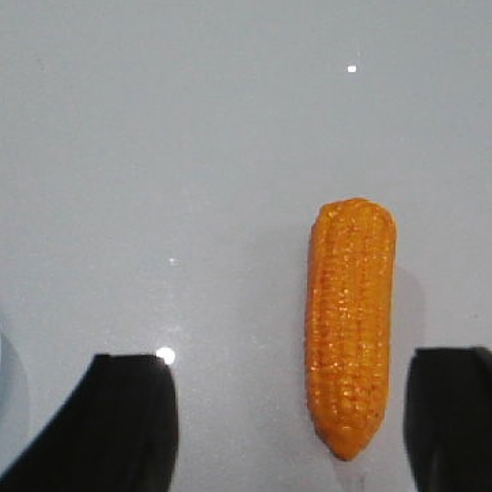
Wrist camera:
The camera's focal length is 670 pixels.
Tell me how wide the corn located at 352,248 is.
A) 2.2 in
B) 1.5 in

B

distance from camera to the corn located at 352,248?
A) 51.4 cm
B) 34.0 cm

B

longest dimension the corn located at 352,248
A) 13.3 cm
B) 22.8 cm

A

